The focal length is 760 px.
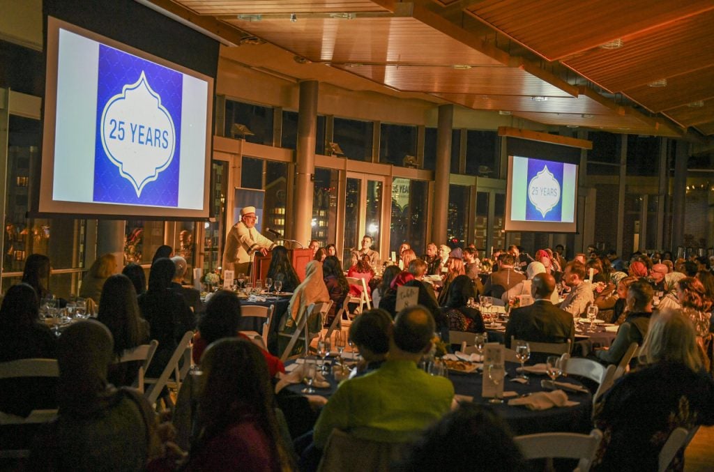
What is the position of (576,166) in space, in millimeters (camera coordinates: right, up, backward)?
(5153, 1633, -17812)

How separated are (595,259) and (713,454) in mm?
5621

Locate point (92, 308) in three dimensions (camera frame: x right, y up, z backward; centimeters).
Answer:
(-229, -63, -657)

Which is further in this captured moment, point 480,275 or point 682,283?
point 480,275

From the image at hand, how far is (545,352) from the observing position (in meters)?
5.80

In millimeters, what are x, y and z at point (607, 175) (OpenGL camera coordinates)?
(7139, 1728, -21656)

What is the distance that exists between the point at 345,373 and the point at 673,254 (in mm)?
19614

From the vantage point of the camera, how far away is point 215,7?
311 inches

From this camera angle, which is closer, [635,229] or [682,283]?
[682,283]

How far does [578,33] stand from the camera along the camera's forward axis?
9.06 m

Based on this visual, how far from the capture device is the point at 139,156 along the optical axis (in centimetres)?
789

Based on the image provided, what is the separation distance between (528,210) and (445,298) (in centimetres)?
878

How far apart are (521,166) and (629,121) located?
8.24 feet

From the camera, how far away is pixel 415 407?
295cm

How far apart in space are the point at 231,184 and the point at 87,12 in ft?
22.6

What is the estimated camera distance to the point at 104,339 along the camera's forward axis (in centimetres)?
251

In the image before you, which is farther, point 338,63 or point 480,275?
point 480,275

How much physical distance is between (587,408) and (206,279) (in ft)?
18.3

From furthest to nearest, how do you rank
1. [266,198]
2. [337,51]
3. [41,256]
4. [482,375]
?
[266,198], [337,51], [41,256], [482,375]

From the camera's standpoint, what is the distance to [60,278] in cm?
998

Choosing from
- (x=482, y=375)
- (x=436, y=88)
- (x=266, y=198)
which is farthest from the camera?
(x=266, y=198)

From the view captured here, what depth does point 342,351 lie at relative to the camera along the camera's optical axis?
4.93 meters

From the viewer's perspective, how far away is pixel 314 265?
28.0ft
